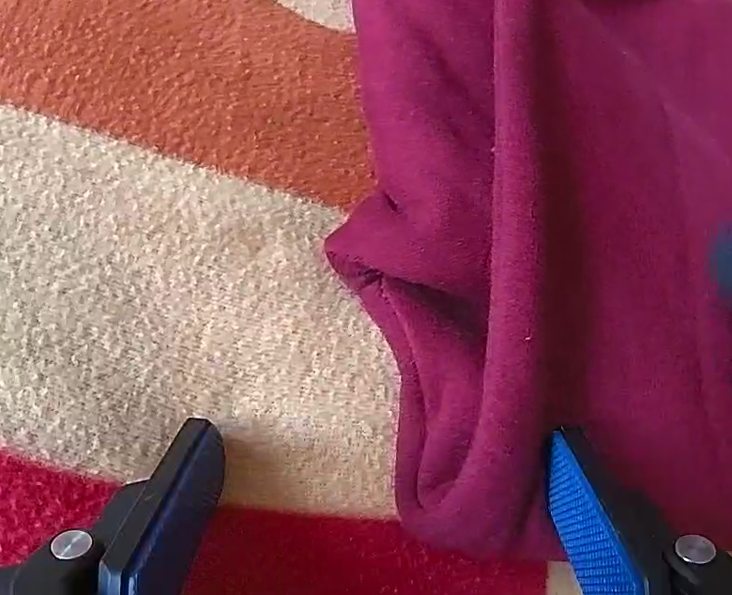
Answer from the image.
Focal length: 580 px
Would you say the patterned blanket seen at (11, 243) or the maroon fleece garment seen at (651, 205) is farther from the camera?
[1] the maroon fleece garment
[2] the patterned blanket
[1]

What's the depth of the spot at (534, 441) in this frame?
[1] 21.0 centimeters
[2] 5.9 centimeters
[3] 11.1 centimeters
[3]

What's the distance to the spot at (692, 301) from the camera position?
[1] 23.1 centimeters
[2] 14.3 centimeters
[2]

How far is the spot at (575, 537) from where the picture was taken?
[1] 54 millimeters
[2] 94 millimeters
[2]

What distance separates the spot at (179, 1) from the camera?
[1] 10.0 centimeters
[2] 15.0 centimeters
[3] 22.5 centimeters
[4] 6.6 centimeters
[2]

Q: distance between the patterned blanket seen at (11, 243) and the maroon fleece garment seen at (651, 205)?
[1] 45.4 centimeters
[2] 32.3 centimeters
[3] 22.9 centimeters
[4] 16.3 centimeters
[4]

